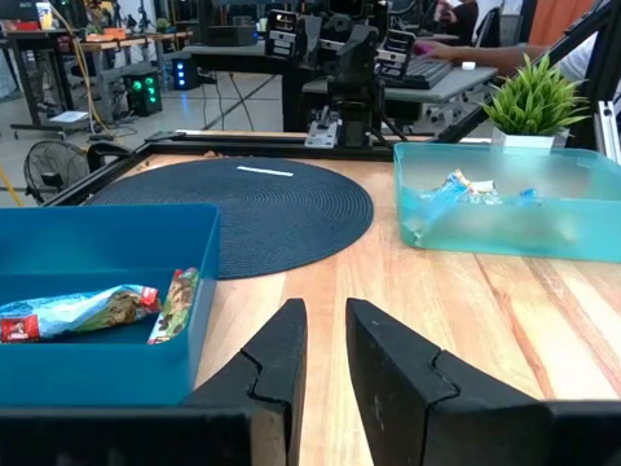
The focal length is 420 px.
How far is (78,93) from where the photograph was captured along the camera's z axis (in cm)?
412.5

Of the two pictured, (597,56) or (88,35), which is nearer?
(597,56)

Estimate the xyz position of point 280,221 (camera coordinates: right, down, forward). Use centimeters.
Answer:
(-3.8, -1.3, 50.9)

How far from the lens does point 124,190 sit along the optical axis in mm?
587

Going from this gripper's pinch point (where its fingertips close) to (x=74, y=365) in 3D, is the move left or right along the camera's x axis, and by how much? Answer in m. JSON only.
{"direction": "left", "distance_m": 0.136}

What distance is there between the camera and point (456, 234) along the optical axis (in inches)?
17.52

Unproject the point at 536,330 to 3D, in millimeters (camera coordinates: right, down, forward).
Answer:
(180, 78, 344)

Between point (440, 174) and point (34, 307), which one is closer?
point (34, 307)

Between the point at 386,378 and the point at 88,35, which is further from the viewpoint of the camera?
the point at 88,35

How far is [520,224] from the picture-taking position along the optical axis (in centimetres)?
43.0

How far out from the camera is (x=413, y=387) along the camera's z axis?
0.065 meters

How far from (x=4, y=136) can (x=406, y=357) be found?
476.2cm

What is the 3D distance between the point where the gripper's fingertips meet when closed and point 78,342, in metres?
0.281

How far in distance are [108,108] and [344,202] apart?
4232 millimetres

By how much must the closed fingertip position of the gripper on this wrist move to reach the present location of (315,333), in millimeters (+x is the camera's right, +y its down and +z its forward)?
(0, 60, 227)

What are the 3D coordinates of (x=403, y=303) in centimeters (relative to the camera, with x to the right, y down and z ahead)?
(8.0, 6.2, 37.2)

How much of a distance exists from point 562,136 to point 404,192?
1.296ft

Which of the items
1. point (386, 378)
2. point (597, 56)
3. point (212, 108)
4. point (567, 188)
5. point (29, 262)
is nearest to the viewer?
point (386, 378)

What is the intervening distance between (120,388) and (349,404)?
0.144 meters

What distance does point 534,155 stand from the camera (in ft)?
1.896

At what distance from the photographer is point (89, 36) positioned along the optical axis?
349.3cm

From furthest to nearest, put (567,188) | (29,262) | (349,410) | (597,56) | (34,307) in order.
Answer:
1. (597,56)
2. (567,188)
3. (29,262)
4. (34,307)
5. (349,410)

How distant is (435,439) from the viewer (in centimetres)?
5.9

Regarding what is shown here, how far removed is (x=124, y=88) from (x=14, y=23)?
4.059 ft

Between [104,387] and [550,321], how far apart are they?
33.9 cm

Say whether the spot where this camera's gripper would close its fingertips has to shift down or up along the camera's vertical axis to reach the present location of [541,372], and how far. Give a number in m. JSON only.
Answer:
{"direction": "down", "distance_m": 0.079}

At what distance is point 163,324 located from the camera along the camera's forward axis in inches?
12.40
